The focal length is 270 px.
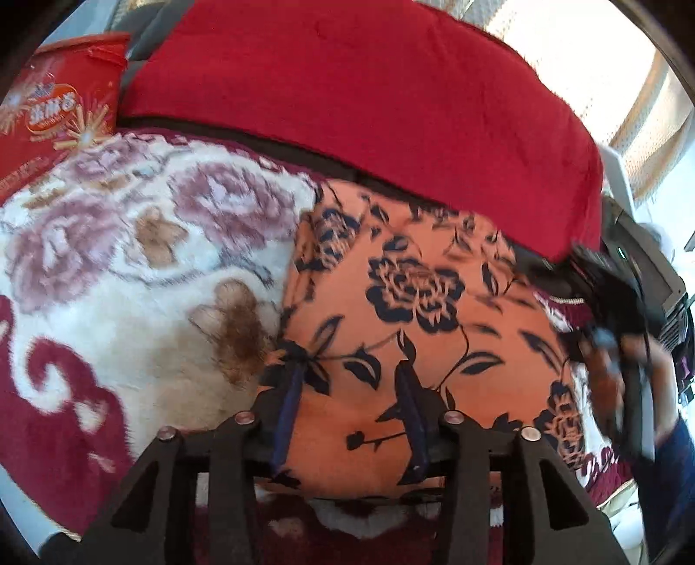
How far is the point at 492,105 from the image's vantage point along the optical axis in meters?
0.381

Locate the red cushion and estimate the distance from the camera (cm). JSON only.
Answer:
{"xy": [369, 108], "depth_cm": 36.5}

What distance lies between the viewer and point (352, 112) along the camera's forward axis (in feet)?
1.192

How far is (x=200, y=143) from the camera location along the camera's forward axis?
282 millimetres

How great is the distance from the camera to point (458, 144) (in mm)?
401

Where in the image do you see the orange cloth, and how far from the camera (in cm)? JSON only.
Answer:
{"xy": [416, 330], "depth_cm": 15.3}

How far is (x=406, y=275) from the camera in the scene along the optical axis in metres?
0.178

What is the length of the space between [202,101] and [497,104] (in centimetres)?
56.5

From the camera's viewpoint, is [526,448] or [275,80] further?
[275,80]

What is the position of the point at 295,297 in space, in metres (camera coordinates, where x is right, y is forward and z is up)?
(-0.031, 0.160, -0.001)

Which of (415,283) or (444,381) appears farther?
(415,283)

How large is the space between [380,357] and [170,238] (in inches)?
6.55

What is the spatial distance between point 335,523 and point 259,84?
53.9cm

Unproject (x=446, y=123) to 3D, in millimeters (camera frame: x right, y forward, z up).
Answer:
(182, 387, 314)

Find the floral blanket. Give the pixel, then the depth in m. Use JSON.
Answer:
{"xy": [130, 270], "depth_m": 0.130}

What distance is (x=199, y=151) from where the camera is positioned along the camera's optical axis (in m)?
0.255

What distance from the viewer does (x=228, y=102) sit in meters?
0.321

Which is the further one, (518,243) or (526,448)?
(518,243)

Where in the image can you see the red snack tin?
[57,108]

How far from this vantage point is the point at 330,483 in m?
0.097

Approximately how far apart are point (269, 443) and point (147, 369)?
0.309 feet
